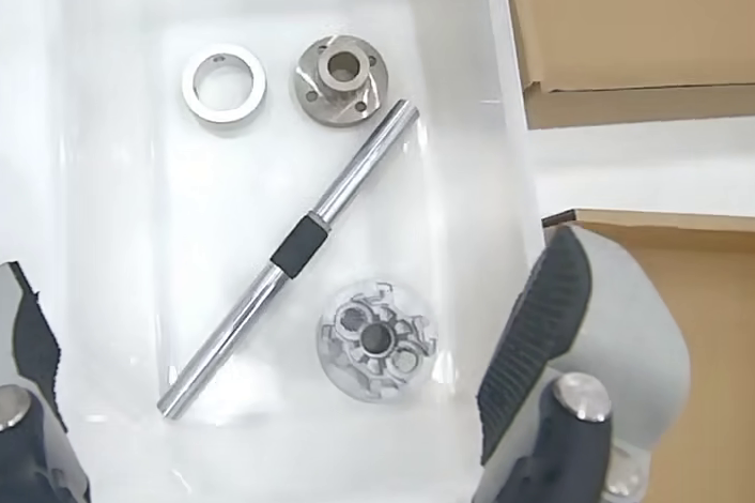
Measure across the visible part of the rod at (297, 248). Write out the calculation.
True span ≈ 22.9 cm
Endpoints: (165, 417), (411, 104)
Apparent span = √((411 - 165)² + (417 - 104)²) = 398 px
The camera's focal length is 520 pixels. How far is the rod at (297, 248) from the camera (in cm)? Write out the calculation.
Depth = focal length × true span / apparent span = 520 × 22.9 / 398 = 29.9 cm
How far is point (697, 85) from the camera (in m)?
0.259
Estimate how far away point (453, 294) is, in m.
0.296
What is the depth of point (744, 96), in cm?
27.8
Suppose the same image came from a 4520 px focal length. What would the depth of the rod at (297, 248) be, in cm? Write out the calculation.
Depth = focal length × true span / apparent span = 4520 × 22.9 / 398 = 260.1 cm
